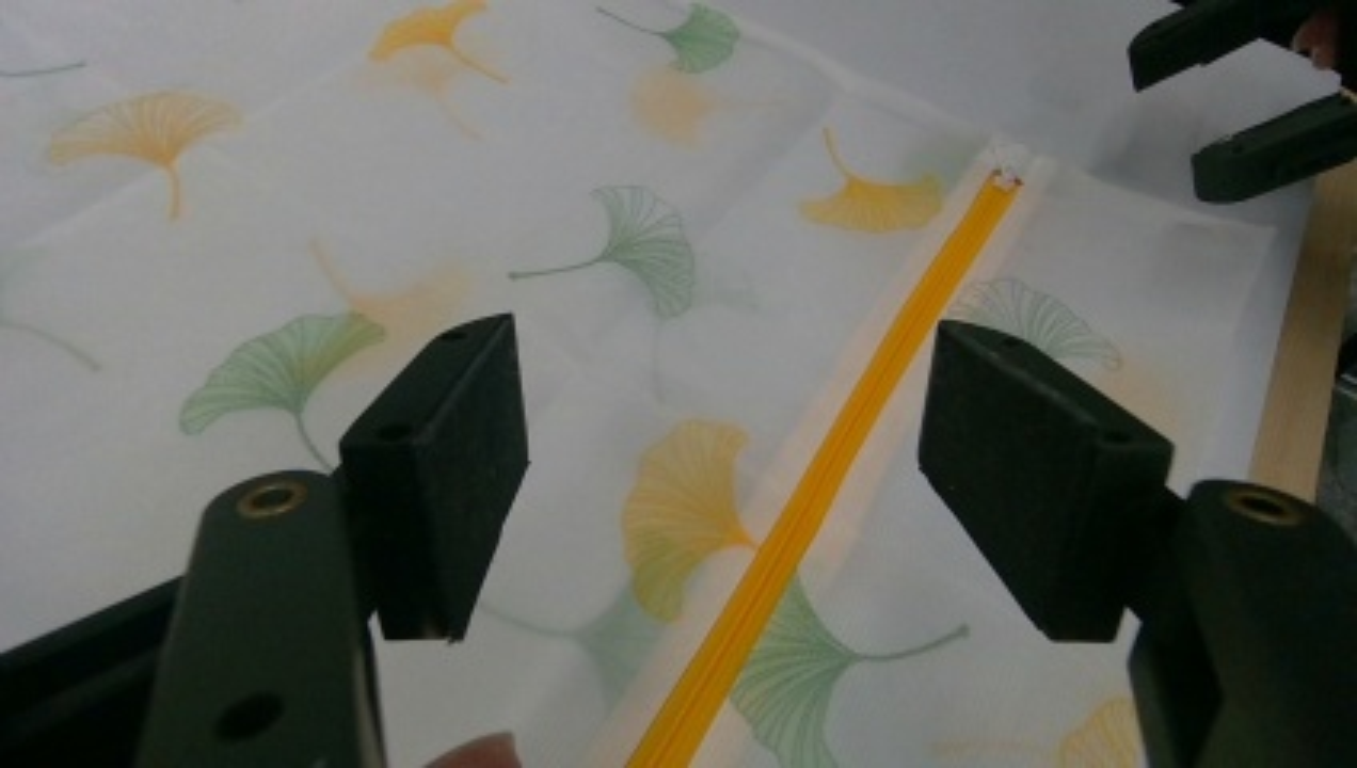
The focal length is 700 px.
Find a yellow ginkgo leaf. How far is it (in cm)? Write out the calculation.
Location: (680, 520)
Edges: (622, 523), (737, 516)
Apparent span = √((737 − 622)² + (523 − 516)²) = 115 px
Real span ≈ 3.0 cm
Distance = focal length × real span / apparent span = 700 × 3.0 / 115 = 18.3 cm
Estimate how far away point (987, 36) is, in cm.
33.6
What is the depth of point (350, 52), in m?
0.271
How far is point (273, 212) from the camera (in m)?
0.223
